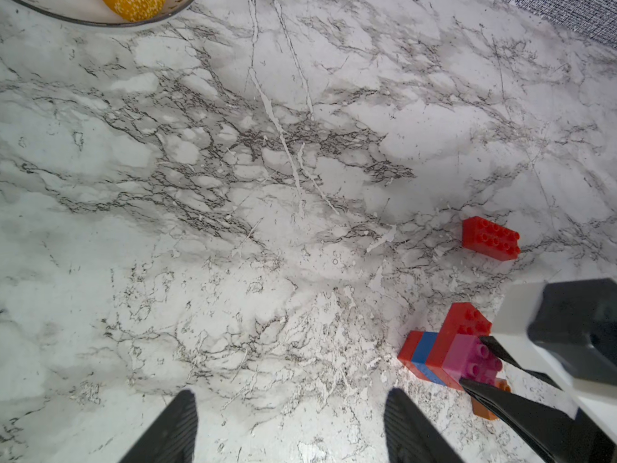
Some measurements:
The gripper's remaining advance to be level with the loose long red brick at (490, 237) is 23.8 cm.
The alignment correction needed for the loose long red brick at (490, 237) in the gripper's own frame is 22.9 cm to the right and 7.3 cm down.
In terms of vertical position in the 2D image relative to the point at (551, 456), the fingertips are further up.
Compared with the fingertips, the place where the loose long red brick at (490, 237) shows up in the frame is higher.
